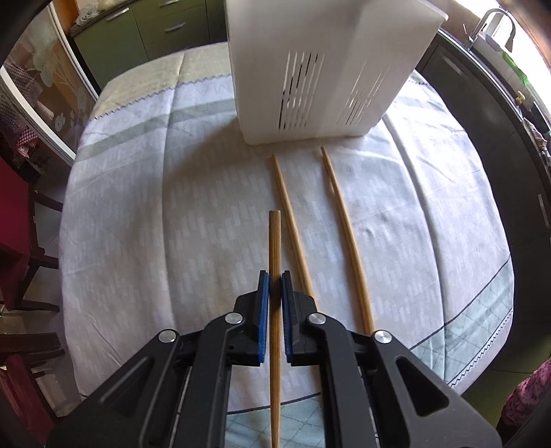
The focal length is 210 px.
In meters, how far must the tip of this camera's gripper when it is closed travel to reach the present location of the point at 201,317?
0.063

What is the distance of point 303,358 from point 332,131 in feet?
0.602

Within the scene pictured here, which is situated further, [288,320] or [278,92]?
[278,92]

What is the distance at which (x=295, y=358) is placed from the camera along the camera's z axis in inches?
2.64

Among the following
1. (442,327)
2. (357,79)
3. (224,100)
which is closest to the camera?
(357,79)

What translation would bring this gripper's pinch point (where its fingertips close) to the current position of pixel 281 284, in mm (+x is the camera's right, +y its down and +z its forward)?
(4, -3, -18)

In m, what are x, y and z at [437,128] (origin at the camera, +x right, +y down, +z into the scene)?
(0.244, -0.146, 0.220)

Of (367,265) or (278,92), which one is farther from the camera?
(367,265)

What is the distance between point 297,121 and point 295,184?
0.053m

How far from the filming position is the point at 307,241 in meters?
0.161

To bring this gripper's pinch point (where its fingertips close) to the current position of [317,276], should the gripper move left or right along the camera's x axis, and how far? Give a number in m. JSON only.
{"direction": "right", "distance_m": 0.033}

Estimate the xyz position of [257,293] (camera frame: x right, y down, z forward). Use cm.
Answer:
(-0.8, 3.2, 9.7)

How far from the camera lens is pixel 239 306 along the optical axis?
0.091 m

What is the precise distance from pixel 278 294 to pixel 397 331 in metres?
0.120

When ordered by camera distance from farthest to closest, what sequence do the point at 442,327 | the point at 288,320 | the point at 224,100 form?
the point at 224,100, the point at 442,327, the point at 288,320

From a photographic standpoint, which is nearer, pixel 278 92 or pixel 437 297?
pixel 278 92

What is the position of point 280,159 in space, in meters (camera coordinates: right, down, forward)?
(0.005, -0.059, 0.180)

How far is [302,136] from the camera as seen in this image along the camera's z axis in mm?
181

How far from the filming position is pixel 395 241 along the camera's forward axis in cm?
16.5

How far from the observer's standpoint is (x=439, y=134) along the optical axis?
0.707ft

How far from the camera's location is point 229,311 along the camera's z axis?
0.468 ft

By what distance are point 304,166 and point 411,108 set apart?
21.5 centimetres

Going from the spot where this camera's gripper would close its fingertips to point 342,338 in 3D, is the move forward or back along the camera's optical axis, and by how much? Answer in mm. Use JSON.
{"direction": "back", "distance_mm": 63}

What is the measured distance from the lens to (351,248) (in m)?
0.159

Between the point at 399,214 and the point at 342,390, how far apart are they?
172mm

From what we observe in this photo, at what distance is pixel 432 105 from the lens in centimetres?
23.7

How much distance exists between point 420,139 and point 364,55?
17.0cm
